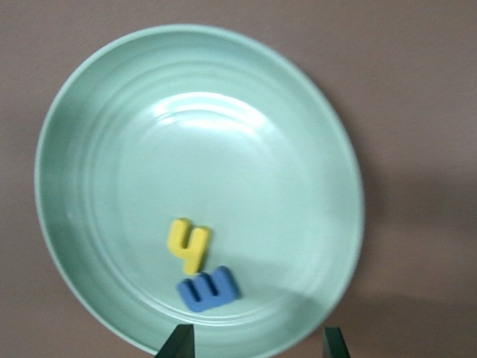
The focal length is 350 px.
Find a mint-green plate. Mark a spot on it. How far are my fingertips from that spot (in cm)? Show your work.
Where the fingertips would meet: at (258, 353), depth: about 16.4 cm
Mint-green plate: at (191, 122), depth: about 21.3 cm
Ahead = object depth - fingertip depth = 21.3 - 16.4 = 4.9 cm
Right of the fingertips: about -4.3 cm
Down from the fingertips: about -12.2 cm
Straight-line distance = sqrt(ahead^2 + right^2 + down^2) = sqrt(4.9^2 + (-4.3)^2 + (-12.2)^2) = 13.8 cm
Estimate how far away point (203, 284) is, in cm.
22.9
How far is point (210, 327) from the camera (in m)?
0.239
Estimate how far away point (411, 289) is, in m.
0.216
